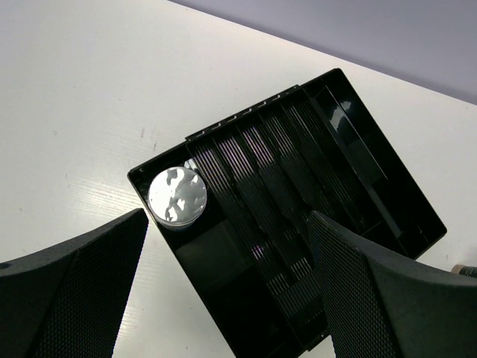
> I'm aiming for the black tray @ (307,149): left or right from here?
right
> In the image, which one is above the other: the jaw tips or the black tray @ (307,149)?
the black tray @ (307,149)
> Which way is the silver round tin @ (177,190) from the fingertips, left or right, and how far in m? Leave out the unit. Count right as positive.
-0.054
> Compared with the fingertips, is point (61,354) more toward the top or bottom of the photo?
bottom
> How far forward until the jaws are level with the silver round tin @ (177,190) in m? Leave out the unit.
0.093
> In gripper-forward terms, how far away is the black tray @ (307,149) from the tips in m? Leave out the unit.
0.271
